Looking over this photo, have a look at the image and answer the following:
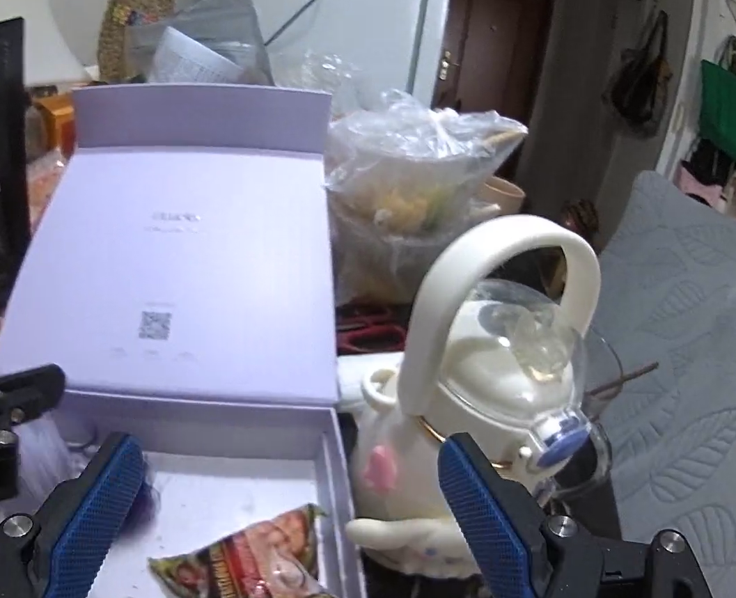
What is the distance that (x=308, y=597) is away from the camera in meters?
0.155

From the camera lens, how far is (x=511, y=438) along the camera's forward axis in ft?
0.479

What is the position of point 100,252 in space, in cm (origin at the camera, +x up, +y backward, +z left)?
(3.4, -25.1, 18.0)

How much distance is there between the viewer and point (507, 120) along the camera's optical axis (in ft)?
1.154

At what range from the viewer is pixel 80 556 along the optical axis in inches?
2.43

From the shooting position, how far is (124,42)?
1.421 feet

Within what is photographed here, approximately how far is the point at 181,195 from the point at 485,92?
3.636 meters

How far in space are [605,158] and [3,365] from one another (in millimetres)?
2657

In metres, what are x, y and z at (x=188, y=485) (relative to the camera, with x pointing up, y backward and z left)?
(-0.116, -0.229, 0.107)

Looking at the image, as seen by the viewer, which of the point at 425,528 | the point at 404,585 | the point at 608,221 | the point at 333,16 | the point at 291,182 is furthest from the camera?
the point at 608,221

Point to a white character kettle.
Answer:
(488, 399)

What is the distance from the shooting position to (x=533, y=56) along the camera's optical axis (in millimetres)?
3046

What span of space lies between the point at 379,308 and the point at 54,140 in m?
0.425

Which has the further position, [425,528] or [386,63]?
[386,63]

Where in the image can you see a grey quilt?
(718,399)

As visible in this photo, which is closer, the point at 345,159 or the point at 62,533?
the point at 62,533

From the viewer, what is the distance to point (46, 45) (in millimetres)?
363

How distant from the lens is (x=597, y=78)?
226.8cm

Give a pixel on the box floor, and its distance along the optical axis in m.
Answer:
(189, 510), 0.215 m

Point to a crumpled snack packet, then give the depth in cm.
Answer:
[262,583], 15.3 cm

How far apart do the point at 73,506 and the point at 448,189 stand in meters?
0.357
